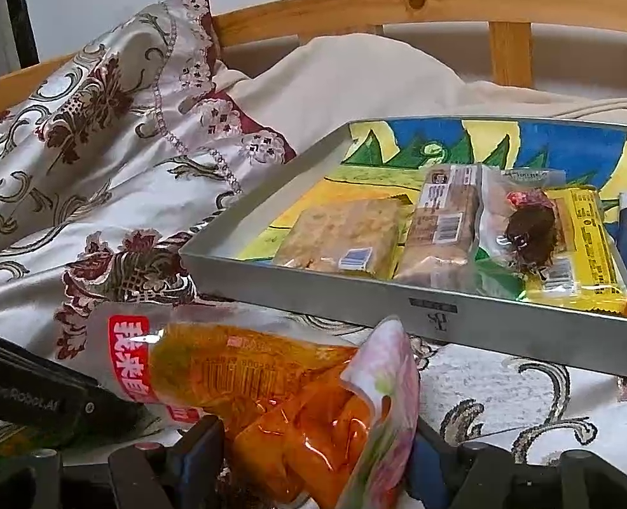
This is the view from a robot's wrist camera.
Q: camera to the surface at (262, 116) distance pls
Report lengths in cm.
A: 50.7 centimeters.
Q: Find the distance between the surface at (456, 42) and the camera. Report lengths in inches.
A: 19.9 inches.
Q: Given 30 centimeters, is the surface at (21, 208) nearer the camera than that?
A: No.
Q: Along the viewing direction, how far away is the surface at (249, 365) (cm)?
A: 13.2 centimeters.
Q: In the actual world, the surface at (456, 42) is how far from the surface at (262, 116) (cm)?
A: 24.3 centimeters.
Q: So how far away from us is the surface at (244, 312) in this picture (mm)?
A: 292 millimeters.
